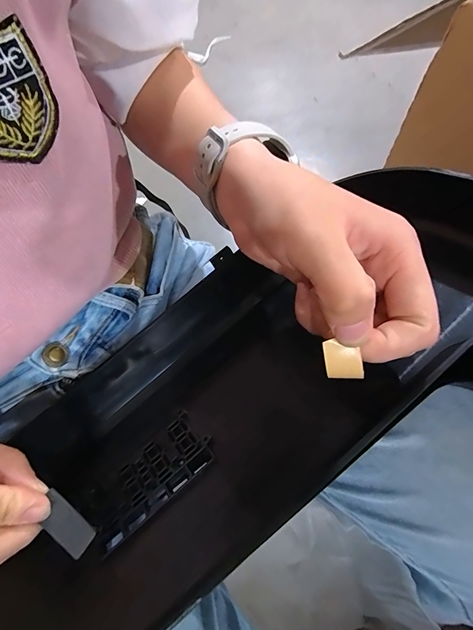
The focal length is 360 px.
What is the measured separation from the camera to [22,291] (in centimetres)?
19.4

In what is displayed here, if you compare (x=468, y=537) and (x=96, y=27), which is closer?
(x=468, y=537)

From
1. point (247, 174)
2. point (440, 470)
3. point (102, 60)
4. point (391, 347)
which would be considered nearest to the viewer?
point (391, 347)

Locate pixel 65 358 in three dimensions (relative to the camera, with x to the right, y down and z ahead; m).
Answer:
(-0.121, 0.031, 0.258)

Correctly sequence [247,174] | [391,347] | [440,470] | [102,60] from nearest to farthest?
[391,347], [247,174], [440,470], [102,60]

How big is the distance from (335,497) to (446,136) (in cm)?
30.7

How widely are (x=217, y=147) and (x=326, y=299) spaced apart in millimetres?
111

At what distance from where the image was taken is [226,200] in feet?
0.635

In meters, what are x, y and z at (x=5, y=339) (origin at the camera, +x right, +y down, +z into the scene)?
(-0.128, 0.013, 0.201)

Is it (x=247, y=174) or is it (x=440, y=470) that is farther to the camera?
(x=440, y=470)

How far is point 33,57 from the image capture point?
0.144 metres

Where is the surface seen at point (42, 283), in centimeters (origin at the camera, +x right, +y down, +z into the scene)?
(-10.6, -1.7, 19.8)

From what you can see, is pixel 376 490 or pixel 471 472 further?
pixel 376 490

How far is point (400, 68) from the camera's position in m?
1.061

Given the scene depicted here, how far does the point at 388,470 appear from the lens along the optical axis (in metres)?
0.213

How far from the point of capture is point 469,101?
0.278 metres

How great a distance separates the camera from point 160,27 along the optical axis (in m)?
0.227

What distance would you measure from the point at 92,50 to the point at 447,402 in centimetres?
30.6

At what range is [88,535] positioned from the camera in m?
0.191

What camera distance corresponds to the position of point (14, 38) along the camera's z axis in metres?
0.137

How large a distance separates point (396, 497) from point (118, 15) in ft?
1.041

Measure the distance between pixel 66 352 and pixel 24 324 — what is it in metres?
0.059

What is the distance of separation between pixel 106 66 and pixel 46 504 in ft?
0.883
